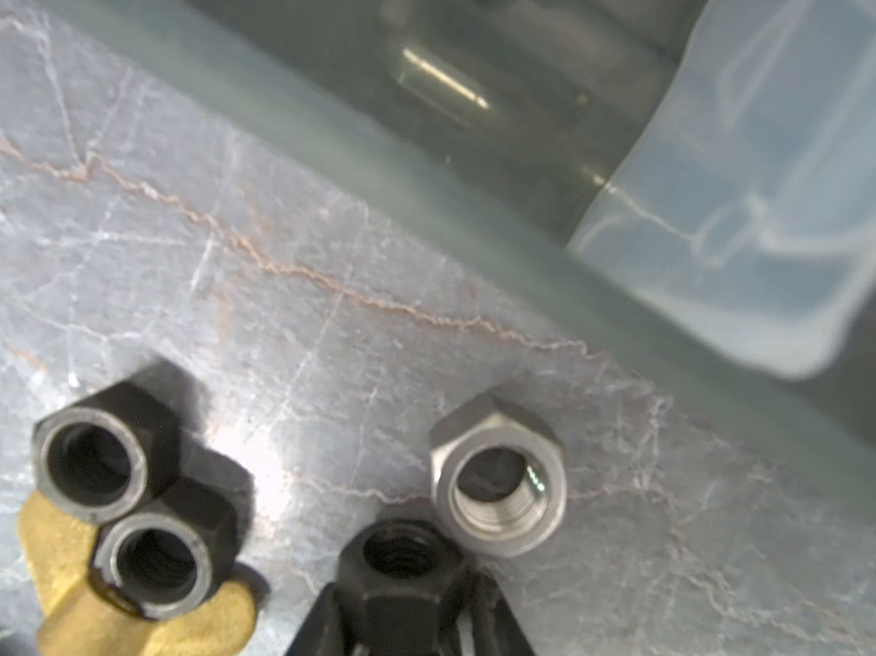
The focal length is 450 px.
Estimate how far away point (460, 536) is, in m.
0.080
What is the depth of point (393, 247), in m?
0.083
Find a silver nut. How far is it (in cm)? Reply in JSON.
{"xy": [499, 488], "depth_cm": 9.2}
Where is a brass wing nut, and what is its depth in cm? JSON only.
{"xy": [96, 642], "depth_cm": 8.1}
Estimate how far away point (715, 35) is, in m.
0.074
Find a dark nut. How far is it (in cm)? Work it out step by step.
Pixel: (401, 569)
Edges: (336, 585), (463, 592)
Apparent size = sqrt((463 - 336)^2 + (592 - 585)^2) = 127 px
Actual size: about 2.4 cm
Distance = focal length * actual size / apparent size = 450 * 2.4 / 127 = 8.5 cm
